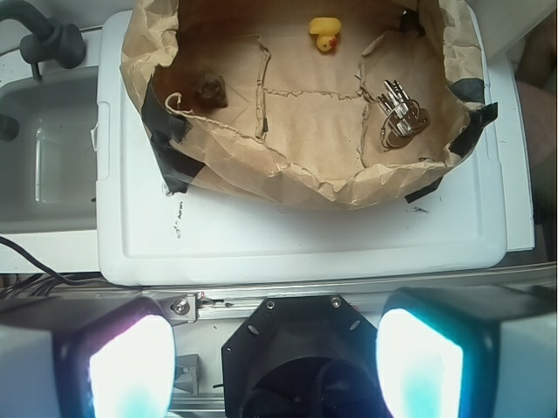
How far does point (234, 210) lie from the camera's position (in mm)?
285

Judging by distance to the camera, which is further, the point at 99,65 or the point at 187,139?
the point at 99,65

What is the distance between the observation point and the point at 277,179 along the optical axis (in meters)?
0.173

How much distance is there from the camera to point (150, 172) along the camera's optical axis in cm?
29.0

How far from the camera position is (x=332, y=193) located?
0.173m

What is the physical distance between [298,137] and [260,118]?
0.042 m

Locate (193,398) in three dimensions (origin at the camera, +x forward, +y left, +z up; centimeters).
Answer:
(27.4, 7.0, -18.3)

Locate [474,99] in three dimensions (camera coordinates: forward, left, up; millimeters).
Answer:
(170, -132, 71)

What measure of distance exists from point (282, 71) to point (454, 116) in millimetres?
166

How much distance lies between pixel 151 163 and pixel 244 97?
115mm

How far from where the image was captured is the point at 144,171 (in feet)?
0.951

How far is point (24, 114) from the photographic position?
30.9cm

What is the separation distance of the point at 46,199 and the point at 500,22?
0.505m

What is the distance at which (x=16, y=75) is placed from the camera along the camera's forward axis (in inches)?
12.13

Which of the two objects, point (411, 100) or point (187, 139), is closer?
point (187, 139)

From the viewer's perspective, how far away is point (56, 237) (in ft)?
0.971

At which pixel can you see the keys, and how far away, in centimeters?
(398, 118), 27.8 centimeters
